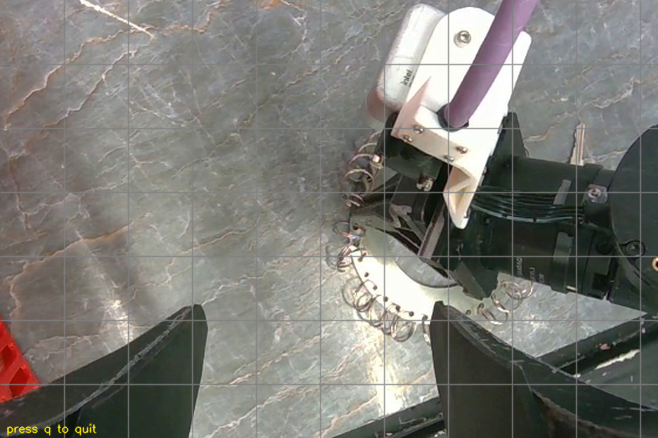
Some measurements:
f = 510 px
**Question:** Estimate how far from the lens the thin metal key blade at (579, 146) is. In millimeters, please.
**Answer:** 389

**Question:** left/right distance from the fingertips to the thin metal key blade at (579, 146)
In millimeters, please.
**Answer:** right 199

